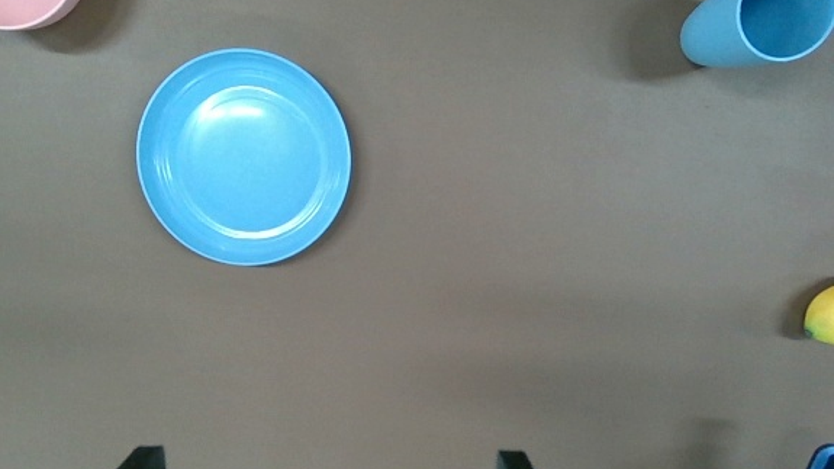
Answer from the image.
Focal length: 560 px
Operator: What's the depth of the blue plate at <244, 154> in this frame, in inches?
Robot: 21.2in
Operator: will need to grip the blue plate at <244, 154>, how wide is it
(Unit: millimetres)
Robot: 201mm
